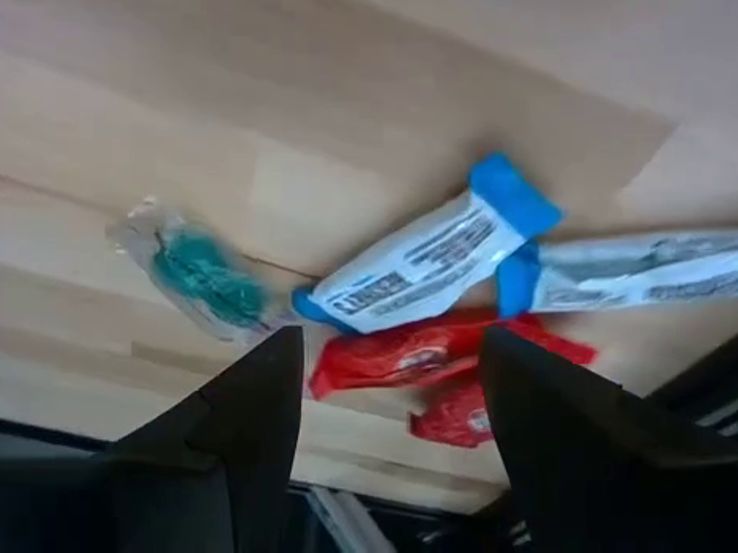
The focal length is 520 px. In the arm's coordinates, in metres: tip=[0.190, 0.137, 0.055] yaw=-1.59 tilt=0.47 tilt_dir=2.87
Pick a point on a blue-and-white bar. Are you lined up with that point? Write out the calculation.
Blue-and-white bar: at (429, 262)
Spot straight below the gripper: (418, 174)
Error right in the image ≈ 0.005 m
Error up in the image ≈ -0.023 m
Image right, in the arm's axes = (cos(yaw), sin(yaw)) = (cos(-1.59), sin(-1.59)) = (-0.019, -1.000)
Image up, in the arm's axes = (-sin(yaw), cos(yaw)) = (1.000, -0.019)
Move = error right · image right + error up · image up = 0.005 · (-0.019, -1.000) + (-0.023) · (1.000, -0.019) = (-0.023, -0.005) m
Goal = tip + move = (0.190, 0.137) + (-0.023, -0.005) = (0.167, 0.132) m
Length of the move = √((-0.023)² + (-0.005)²) = 0.024 m
Lined up (within 0.02 m)? 0.024 ≥ 0.02, so no
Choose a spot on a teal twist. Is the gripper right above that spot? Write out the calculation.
Teal twist: at (202, 270)
Spot straight below the gripper: (418, 174)
Error right in the image ≈ -0.072 m
Error up in the image ≈ -0.040 m
Image right, in the arm's axes = (cos(yaw), sin(yaw)) = (cos(-1.59), sin(-1.59)) = (-0.019, -1.000)
Image up, in the arm's axes = (-sin(yaw), cos(yaw)) = (1.000, -0.019)
Move = error right · image right + error up · image up = -0.072 · (-0.019, -1.000) + (-0.040) · (1.000, -0.019) = (-0.039, 0.073) m
Goal = tip + move = (0.190, 0.137) + (-0.039, 0.073) = (0.151, 0.210) m
Length of the move = √((-0.039)² + 0.073²) = 0.083 m
Lined up (within 0.02 m)? 0.083 ≥ 0.02, so no
